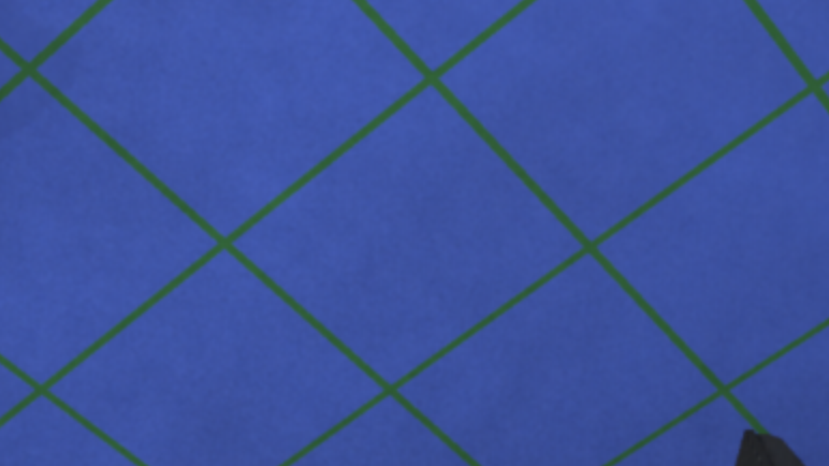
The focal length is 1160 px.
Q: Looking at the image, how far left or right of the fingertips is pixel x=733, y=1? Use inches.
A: 2.5 inches right
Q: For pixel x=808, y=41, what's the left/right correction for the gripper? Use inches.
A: 3.0 inches right
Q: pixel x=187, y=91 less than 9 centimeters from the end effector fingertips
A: yes
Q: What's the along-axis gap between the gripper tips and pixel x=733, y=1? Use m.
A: approx. 0.052 meters
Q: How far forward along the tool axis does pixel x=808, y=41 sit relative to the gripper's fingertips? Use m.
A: approx. 0.053 meters
